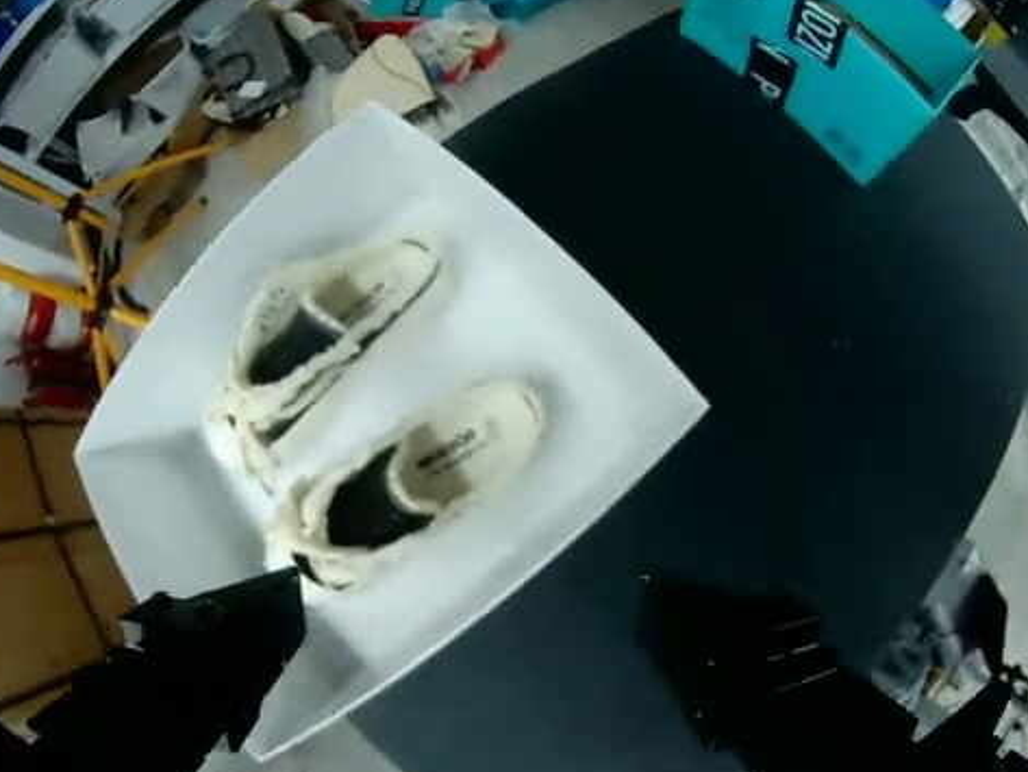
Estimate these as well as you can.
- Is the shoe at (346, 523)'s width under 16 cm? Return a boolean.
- true
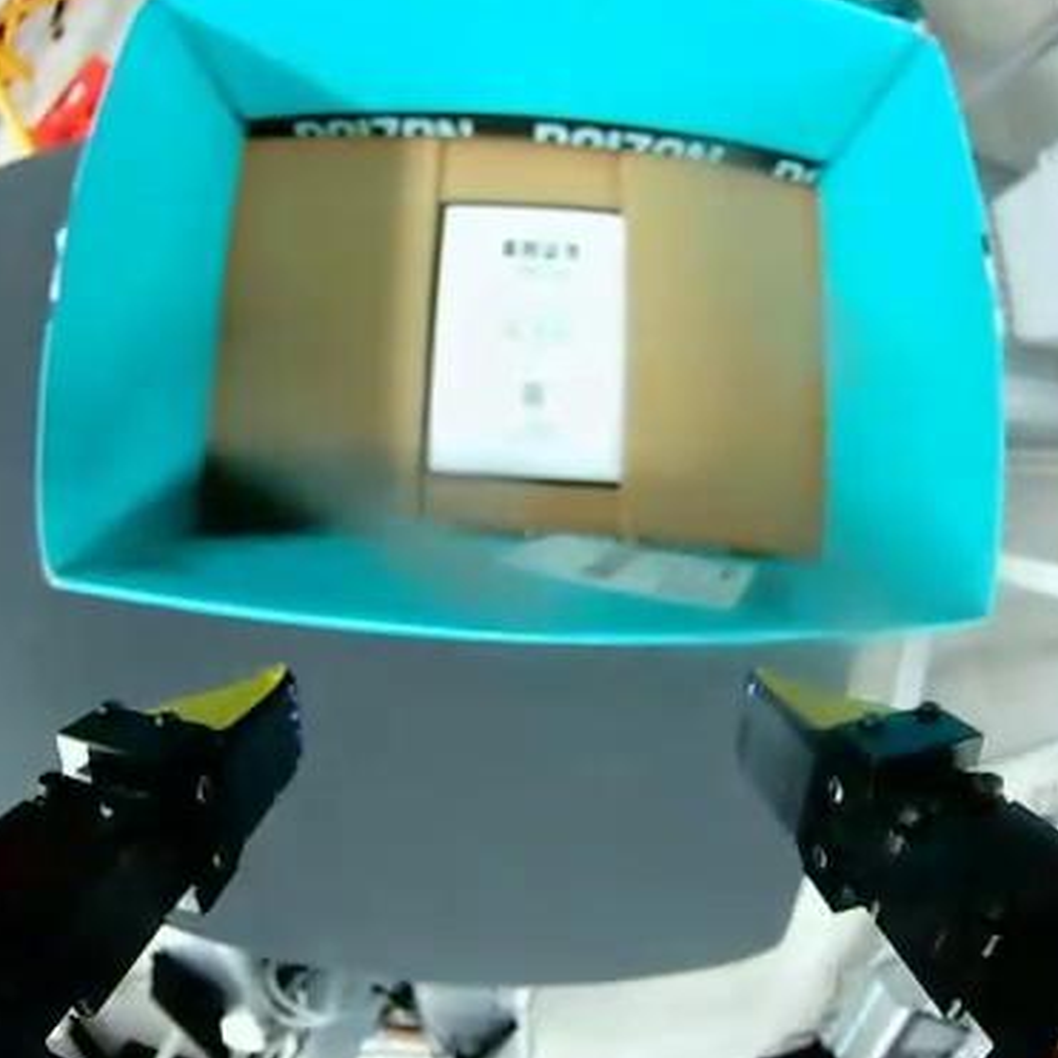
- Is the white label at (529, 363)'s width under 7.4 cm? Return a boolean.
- false
